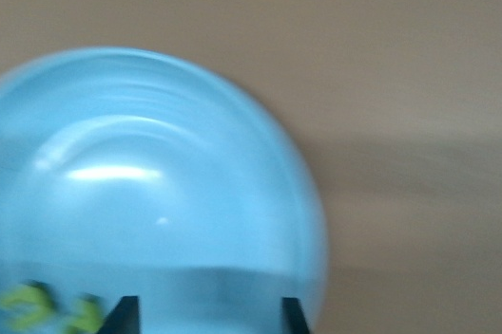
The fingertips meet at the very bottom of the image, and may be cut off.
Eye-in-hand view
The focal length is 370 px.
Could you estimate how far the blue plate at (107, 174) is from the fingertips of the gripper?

About 96mm.

